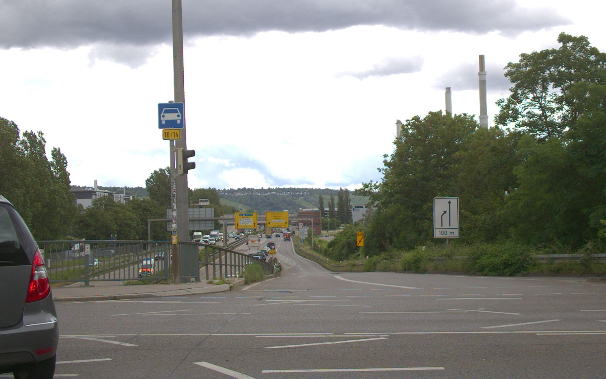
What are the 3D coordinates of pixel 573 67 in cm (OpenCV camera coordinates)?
(1426, -613, 5665)

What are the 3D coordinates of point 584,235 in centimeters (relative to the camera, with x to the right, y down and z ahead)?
(1125, 196, 4298)

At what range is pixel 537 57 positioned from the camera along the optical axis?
57.2m

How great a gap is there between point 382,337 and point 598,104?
3216 centimetres

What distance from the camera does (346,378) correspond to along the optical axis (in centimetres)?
856

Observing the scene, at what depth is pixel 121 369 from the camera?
9.31 metres

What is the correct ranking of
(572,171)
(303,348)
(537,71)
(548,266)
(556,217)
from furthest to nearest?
(537,71)
(556,217)
(572,171)
(548,266)
(303,348)

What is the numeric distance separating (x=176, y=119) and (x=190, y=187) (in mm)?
3088

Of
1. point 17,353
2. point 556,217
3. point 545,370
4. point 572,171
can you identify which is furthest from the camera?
point 556,217

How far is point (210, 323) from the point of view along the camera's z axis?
13695mm

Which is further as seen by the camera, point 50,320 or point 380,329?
point 380,329

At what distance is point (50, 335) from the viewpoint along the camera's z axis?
7.33 m

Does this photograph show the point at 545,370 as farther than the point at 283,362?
No

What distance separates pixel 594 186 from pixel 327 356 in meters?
34.2

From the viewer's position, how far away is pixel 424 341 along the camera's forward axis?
1113cm

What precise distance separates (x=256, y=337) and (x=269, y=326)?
1.40 metres

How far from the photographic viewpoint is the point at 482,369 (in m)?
8.98

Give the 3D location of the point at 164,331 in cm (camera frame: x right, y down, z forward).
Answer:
(-160, 170, 1271)

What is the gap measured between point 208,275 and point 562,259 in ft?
52.4

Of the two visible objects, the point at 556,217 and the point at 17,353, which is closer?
the point at 17,353

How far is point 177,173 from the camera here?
24797mm

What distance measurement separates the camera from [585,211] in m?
43.1

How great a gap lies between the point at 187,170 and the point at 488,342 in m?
17.6
